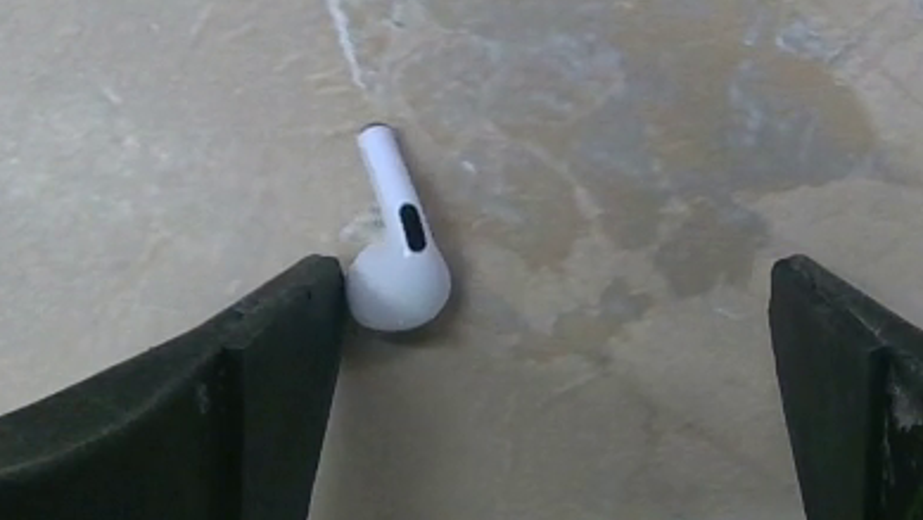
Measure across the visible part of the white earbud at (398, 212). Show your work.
True size ≈ 3.1 cm
Edges: (398, 141), (398, 331)
Apparent size = 331 - 141 = 190 px
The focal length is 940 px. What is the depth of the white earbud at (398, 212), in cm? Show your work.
Depth = focal length · true size / apparent size = 940 · 3.1 / 190 = 15.3 cm
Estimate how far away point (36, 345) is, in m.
0.15
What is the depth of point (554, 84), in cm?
16.0
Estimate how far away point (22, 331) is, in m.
0.15
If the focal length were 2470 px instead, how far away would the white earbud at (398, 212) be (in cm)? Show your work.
Depth = focal length · true size / apparent size = 2470 · 3.1 / 190 = 40.3 cm
